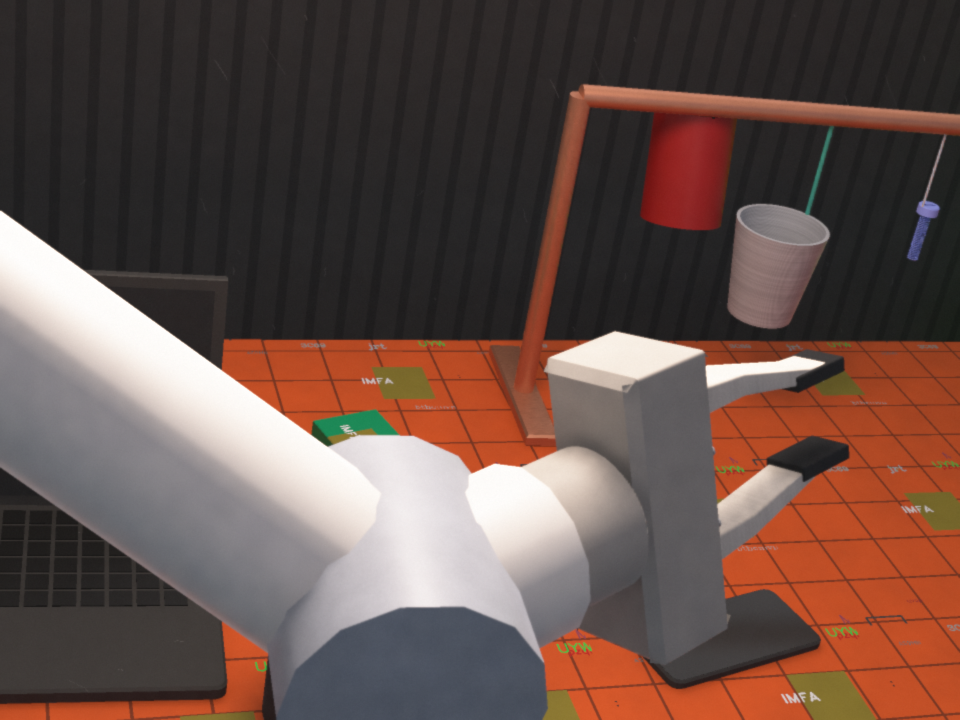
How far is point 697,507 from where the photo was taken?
2.213 ft

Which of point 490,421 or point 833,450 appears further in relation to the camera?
point 490,421

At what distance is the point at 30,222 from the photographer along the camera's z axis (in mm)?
1690

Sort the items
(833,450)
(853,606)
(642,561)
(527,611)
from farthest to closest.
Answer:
(853,606) > (833,450) > (642,561) > (527,611)

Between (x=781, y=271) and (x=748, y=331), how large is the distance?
0.664 m

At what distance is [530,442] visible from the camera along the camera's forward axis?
1.381 meters

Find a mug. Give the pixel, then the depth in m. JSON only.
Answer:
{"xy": [687, 171], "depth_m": 1.356}

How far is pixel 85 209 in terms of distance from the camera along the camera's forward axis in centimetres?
169.9

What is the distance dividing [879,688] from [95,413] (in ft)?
2.568

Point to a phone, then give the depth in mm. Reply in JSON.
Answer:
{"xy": [744, 641], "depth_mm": 1179}

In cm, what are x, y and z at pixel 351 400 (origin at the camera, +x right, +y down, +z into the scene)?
(-11.4, 3.6, 140.5)

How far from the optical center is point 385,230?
5.931ft

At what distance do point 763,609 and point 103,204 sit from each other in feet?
2.846

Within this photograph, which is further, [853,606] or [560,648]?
[853,606]

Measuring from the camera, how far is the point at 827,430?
4.891 feet

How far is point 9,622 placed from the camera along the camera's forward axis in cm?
106.7

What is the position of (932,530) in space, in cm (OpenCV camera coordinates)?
(39.2, 14.8, 136.8)

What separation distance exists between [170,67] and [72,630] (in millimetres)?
754

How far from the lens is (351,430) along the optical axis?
1.269m
